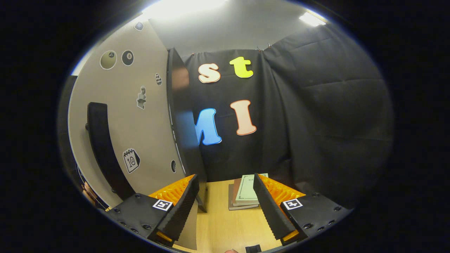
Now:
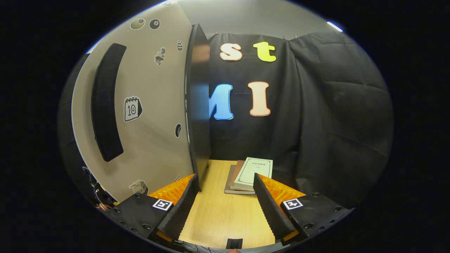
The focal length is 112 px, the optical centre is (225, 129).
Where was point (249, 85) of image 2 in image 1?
[232, 105]
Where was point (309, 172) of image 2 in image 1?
[306, 175]
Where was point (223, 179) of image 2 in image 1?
[224, 198]
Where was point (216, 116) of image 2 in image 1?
[204, 141]
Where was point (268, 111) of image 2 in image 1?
[254, 128]
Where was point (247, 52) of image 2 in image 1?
[224, 71]
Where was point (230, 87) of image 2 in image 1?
[213, 111]
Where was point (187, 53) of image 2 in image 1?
[167, 84]
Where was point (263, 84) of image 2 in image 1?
[245, 102]
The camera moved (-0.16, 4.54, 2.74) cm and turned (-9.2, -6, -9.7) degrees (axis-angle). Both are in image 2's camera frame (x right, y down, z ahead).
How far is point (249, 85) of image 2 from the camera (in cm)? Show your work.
Same point in image 1: (232, 105)
Lens distortion: too large to triangulate
Depth by eye ~ 74.5 cm
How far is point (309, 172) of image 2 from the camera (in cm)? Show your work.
Same point in image 1: (306, 175)
Lens distortion: too large to triangulate
Depth by eye ~ 60.2 cm
